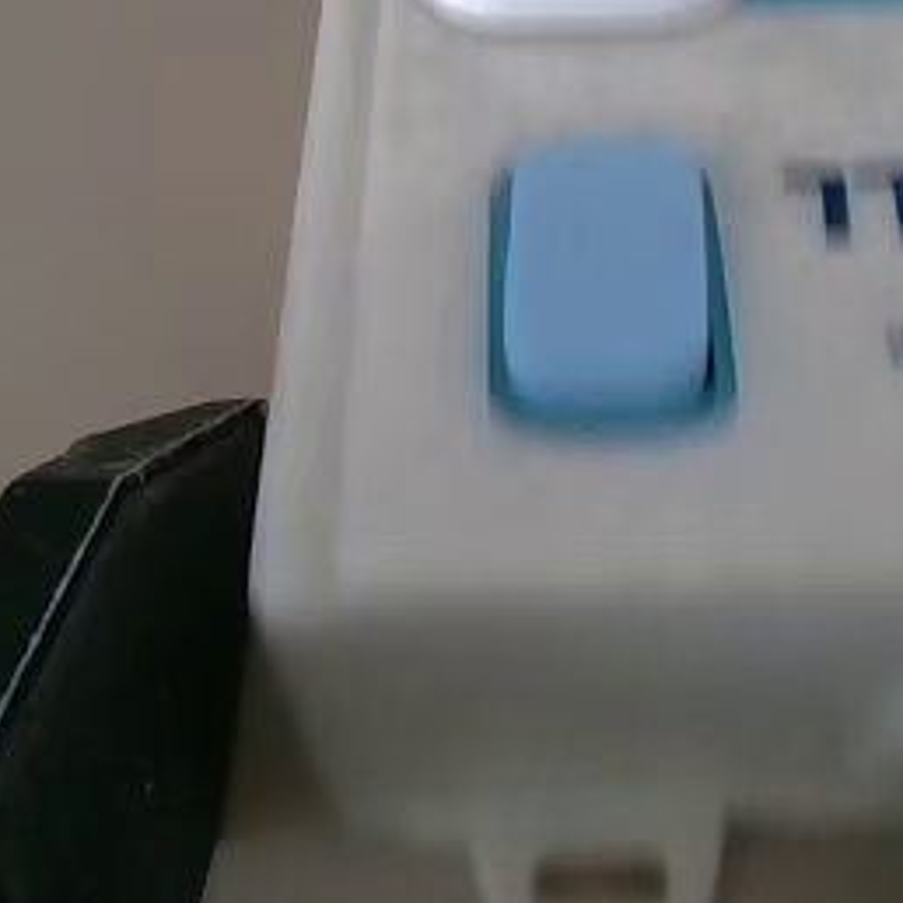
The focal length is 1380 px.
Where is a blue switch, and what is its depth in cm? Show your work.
Location: (610, 285)
Opposite edges: (488, 285), (722, 285)
Span in the image = 722 - 488 = 234 px
Actual span: about 1.4 cm
Depth = focal length * actual span / span in the image = 1380 * 1.4 / 234 = 8.3 cm
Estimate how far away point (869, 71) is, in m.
0.095
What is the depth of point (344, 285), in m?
0.079
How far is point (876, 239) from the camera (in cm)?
8.6
